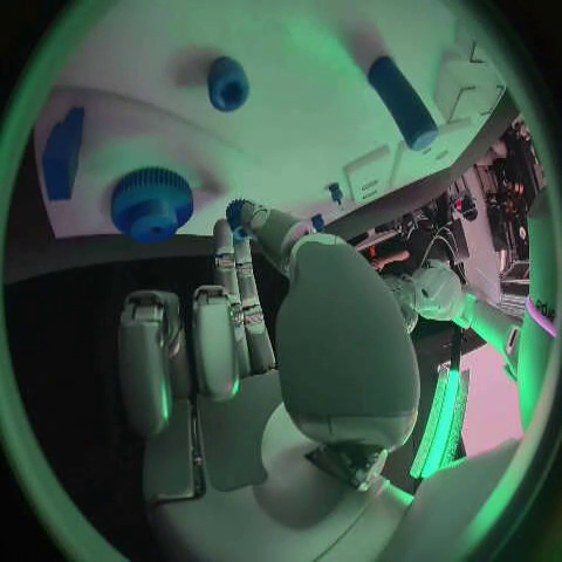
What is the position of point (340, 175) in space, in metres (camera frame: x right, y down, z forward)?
(0.070, -0.093, 0.151)

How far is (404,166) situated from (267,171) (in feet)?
0.604

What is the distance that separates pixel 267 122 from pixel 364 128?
0.076m

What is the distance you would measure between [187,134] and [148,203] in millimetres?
45

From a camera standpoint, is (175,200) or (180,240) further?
(180,240)

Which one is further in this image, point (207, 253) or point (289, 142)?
point (207, 253)

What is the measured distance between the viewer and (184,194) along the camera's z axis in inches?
3.61

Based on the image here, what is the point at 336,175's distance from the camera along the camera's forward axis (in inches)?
5.90

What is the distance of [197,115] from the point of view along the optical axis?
4.9 centimetres

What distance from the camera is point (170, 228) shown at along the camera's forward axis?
9.9cm

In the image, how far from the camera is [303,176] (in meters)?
0.137

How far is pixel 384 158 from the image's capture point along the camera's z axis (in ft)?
0.405

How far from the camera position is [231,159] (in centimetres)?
8.9

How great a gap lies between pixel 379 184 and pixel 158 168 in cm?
24.8

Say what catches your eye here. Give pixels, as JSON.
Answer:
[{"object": "small blue gear", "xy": [237, 213]}]

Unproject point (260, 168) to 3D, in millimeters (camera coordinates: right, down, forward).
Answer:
(-12, -69, 108)

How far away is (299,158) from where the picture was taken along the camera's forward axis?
110mm

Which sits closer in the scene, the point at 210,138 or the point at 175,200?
the point at 210,138
